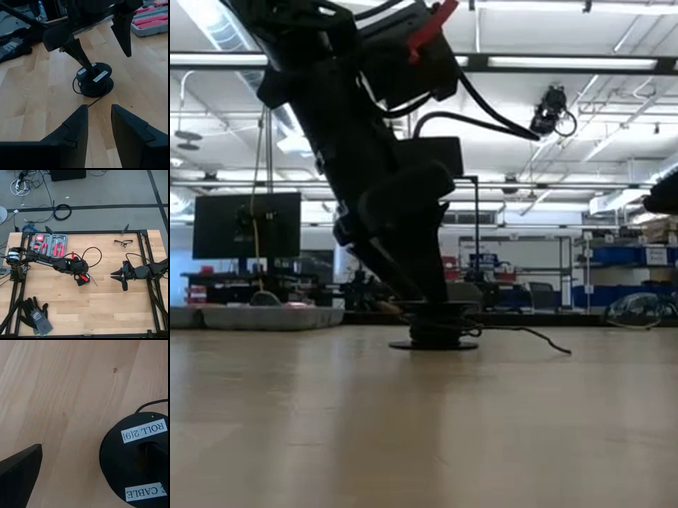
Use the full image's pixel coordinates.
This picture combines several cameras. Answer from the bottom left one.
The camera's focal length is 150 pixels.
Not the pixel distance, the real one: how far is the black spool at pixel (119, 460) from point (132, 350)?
116mm

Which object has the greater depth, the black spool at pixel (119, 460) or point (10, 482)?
the black spool at pixel (119, 460)

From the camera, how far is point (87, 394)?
150mm

